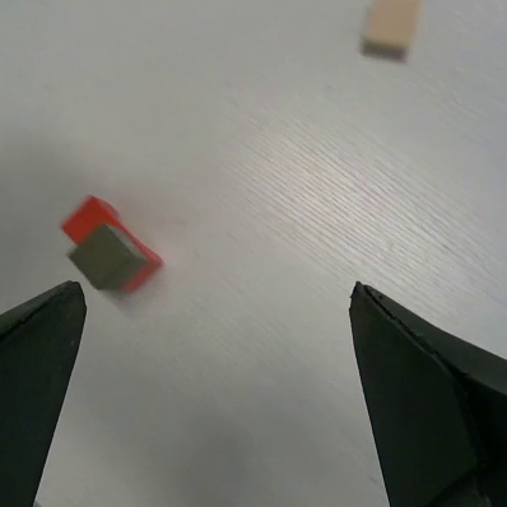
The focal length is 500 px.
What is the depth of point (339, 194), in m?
0.326
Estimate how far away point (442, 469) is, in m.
0.085
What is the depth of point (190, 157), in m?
0.346
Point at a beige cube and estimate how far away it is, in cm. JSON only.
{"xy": [391, 28], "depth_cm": 31.5}
